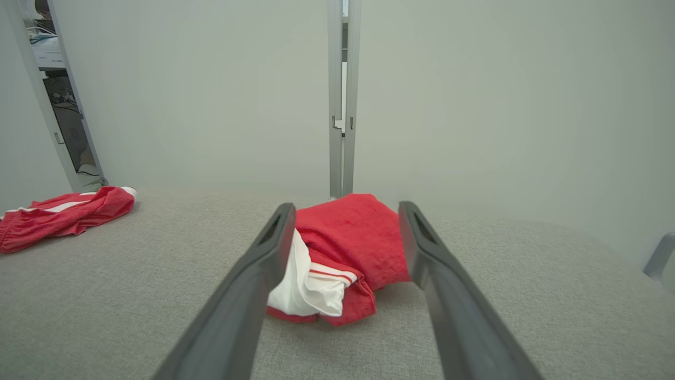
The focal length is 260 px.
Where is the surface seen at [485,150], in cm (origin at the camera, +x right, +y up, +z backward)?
(41.8, 10.6, -72.4)

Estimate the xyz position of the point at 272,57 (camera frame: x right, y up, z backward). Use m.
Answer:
(-0.185, 0.382, -0.753)

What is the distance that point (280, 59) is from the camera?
752mm

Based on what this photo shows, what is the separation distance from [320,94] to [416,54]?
28.0 cm

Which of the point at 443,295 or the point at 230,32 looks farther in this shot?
the point at 230,32

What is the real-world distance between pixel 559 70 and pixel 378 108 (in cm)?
45.1

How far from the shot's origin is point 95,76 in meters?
0.90

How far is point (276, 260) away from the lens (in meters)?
0.09

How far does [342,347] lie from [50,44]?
59.42 inches

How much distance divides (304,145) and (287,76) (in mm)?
209

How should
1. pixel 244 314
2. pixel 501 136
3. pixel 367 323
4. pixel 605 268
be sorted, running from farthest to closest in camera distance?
pixel 501 136 > pixel 605 268 > pixel 367 323 > pixel 244 314

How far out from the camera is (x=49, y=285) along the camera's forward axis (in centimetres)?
30.7

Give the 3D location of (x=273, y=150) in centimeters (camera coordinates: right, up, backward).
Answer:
(-20.7, 12.7, -86.2)

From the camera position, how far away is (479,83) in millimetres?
668

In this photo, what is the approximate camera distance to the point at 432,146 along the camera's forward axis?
0.75 m

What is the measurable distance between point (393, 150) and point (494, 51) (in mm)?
349

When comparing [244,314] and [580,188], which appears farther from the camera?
[580,188]

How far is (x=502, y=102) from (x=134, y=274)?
84.3 centimetres

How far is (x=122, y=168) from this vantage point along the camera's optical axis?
103.6 centimetres

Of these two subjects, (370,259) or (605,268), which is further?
(605,268)

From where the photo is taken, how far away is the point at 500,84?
0.66m

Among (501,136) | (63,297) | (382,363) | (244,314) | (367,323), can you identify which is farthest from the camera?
(501,136)

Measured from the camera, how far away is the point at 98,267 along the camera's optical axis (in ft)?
1.11
